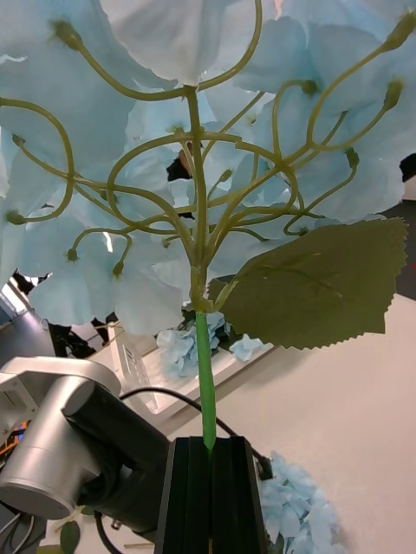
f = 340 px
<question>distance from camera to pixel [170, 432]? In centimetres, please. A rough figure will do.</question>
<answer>Pixel [170, 432] sits about 60 cm away.</answer>
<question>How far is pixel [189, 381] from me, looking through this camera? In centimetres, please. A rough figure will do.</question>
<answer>67 cm.</answer>
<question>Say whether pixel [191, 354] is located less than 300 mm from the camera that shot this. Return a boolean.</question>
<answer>False</answer>
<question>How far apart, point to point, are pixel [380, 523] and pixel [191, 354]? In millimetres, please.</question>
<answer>Around 402 mm.</answer>
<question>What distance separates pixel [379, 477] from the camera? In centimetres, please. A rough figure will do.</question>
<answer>39 cm, roughly.</answer>
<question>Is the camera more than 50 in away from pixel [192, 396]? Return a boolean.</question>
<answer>False</answer>
